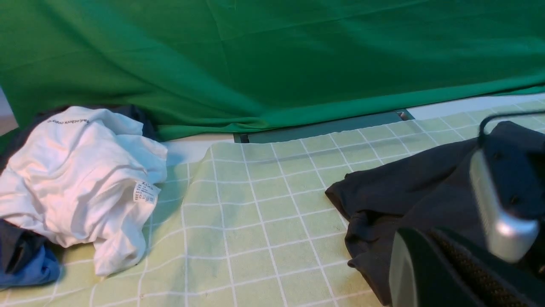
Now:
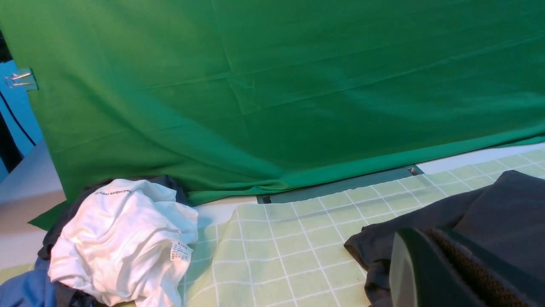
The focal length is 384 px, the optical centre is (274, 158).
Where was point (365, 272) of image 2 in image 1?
[346, 222]
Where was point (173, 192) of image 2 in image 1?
[140, 124]
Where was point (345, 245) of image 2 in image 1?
[326, 192]
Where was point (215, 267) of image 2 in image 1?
[184, 209]
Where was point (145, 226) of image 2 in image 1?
[105, 162]
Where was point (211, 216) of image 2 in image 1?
[182, 154]
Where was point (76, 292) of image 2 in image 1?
[24, 232]
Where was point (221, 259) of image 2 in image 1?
[191, 201]
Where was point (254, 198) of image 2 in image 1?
[231, 137]
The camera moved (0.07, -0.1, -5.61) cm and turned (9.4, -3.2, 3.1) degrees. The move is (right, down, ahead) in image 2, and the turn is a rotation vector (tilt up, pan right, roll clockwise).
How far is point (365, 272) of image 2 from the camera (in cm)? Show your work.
Match in image 1: (346, 222)
Lens distortion: small
Corrected for the turn = (346, 222) rotated by (-9.4, 3.2, -3.1) degrees = (377, 286)
Shift in y = 286 - 272 = 14 px
Pixels from centre = 286 - 158 = 128 px
Depth = (focal length · move down - pixels from centre · move ahead) / shift = (384 · (-0.1) - 128 · (-5.61)) / 14 = (-38.4 - (-718.08)) / 14 = 679.68 / 14 = 48.5 cm
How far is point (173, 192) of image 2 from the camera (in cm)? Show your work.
Match in image 1: (140, 124)
Lens distortion: small
Corrected for the turn = (140, 124) rotated by (-9.4, 3.2, -3.1) degrees = (164, 194)
Shift in x = 164 - 173 = -9 px, too small to triangulate
Depth ≈ 60.9 cm
